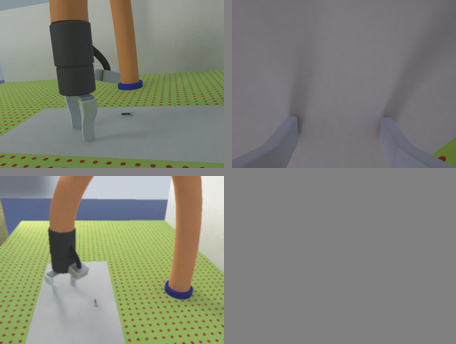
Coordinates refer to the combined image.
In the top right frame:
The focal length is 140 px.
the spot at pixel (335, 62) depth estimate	0.09 m
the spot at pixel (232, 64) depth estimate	0.09 m
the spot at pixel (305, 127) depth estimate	0.11 m
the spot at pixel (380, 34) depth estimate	0.09 m
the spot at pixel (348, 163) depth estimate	0.12 m
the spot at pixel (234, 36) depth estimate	0.08 m
